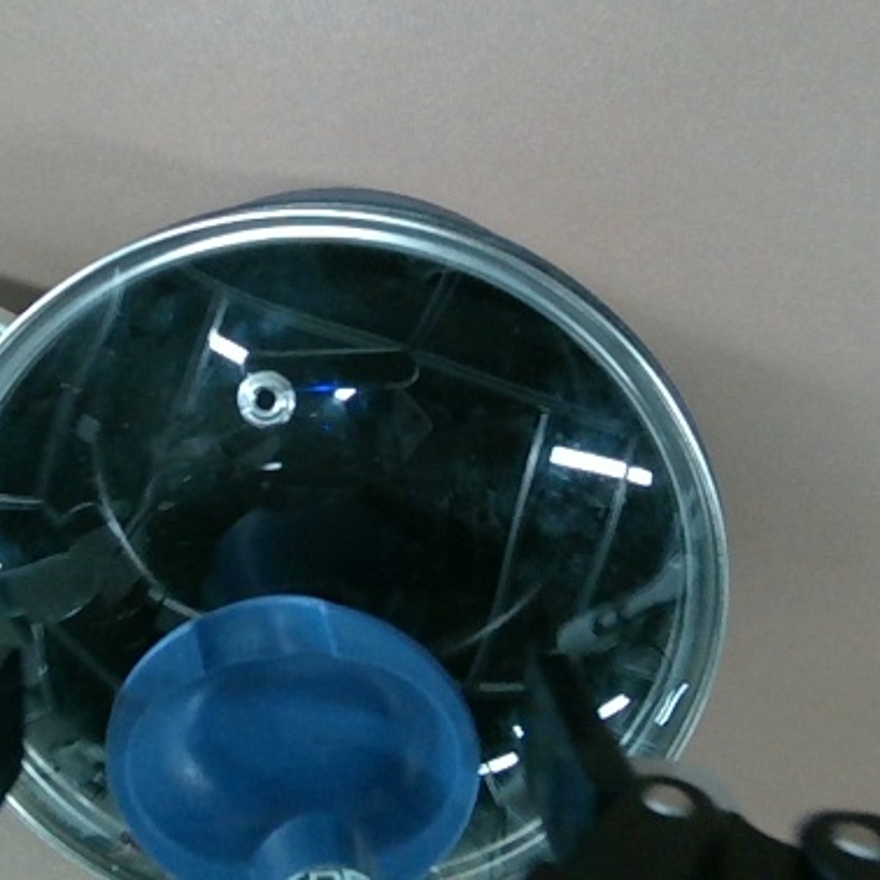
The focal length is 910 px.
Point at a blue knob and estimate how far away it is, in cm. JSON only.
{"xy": [289, 729], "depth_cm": 14.8}
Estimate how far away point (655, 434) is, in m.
0.180
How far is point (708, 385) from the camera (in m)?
0.262
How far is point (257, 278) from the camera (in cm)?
18.6
